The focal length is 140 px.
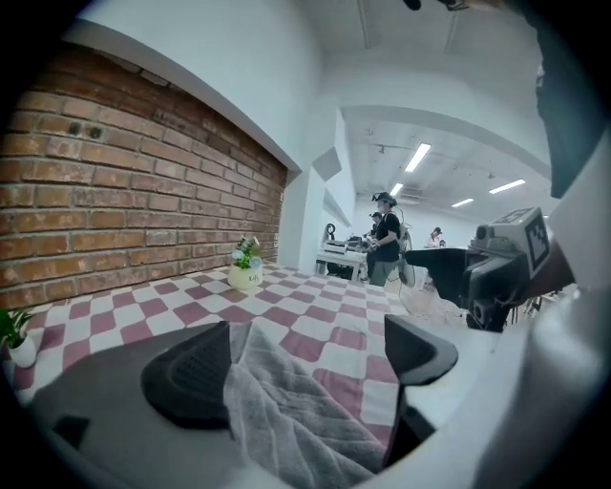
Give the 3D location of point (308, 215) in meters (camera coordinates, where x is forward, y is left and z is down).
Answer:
(1.098, 0.000, -0.252)

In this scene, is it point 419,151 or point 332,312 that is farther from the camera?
point 419,151

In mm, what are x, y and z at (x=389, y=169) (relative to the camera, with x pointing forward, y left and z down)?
(3352, -2210, -2144)

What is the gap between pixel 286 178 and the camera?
1.05 meters

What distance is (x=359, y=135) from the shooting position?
232.7 centimetres

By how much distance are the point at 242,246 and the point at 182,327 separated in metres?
0.32

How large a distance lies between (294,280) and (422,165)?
4125mm

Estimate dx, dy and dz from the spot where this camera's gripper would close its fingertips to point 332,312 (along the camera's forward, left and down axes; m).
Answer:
(0.289, -0.062, 0.137)

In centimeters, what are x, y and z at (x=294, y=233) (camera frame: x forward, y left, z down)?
(106.4, 10.7, -10.7)

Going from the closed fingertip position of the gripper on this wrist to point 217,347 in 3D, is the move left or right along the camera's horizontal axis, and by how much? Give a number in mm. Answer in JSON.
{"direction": "left", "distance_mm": 56}

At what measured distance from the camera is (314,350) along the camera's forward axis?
248 millimetres

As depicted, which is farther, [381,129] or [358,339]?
[381,129]

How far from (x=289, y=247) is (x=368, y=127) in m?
2.69

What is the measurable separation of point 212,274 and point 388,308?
68.9 cm

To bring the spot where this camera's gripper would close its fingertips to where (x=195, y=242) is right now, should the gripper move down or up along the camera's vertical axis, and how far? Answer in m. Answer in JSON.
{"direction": "up", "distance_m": 0.077}

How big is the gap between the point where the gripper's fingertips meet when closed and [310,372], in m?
0.18

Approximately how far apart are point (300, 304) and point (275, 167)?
0.90 metres

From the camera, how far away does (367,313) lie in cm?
41.0

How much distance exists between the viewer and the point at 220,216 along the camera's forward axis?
1.959 ft

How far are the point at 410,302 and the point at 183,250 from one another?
2.98 metres

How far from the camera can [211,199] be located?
537mm

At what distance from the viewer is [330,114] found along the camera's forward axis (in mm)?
881

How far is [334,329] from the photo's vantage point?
1.053ft

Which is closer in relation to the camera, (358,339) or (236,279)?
(358,339)

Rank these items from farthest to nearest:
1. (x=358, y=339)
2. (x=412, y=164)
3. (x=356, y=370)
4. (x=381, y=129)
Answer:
(x=412, y=164) > (x=381, y=129) > (x=358, y=339) > (x=356, y=370)

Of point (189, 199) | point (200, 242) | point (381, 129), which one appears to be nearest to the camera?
point (189, 199)

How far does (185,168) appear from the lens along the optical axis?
0.40 meters
